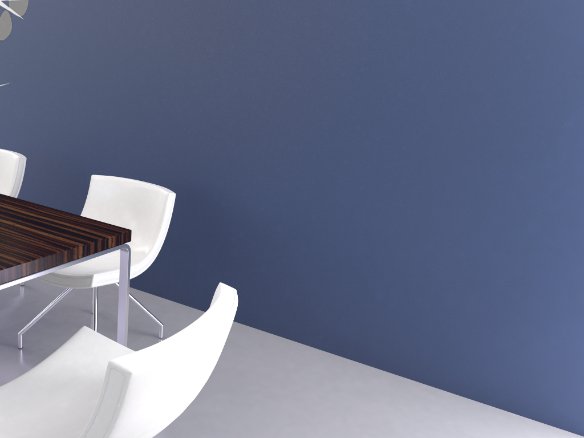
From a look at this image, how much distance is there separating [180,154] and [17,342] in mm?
1279

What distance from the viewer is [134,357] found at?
1.05 metres

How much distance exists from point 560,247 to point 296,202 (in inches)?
49.3

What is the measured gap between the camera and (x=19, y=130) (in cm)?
340

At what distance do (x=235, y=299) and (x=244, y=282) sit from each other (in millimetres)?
1514

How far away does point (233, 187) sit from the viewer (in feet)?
9.21

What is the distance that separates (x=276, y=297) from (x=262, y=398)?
2.15 ft

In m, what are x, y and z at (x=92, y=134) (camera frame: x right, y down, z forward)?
(-1.24, -0.52, 3.15)

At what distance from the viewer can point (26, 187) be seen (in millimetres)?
3475

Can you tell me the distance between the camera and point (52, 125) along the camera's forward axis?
327 cm

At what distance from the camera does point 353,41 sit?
239 cm

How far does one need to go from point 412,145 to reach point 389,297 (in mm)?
770

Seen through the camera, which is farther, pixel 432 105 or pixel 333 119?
pixel 333 119

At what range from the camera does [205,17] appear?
2683 millimetres

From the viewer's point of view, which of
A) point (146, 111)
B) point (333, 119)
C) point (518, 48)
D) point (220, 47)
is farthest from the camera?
point (146, 111)

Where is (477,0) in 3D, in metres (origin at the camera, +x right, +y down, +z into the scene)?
(0.79, -0.93, 2.15)

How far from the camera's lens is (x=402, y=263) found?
2.50 m

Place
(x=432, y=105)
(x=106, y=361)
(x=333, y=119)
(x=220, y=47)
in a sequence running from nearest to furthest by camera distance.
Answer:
(x=106, y=361) < (x=432, y=105) < (x=333, y=119) < (x=220, y=47)

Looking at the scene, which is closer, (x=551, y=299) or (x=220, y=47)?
(x=551, y=299)

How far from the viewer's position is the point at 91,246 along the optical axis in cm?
173

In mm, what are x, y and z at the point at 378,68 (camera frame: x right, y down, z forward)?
(407, -704, 2368)

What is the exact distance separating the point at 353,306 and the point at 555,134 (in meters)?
1.25

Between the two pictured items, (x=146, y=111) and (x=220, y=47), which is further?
(x=146, y=111)
